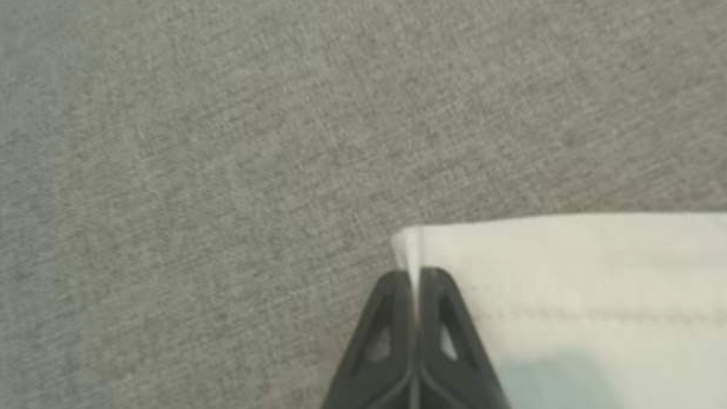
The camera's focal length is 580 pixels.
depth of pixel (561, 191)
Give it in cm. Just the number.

10.2

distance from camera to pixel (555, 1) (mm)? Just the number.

119

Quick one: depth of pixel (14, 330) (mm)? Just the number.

115

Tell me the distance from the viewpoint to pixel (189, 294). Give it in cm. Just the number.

11.0

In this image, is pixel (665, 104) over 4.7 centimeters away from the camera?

Yes.

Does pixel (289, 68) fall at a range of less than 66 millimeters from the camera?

No.

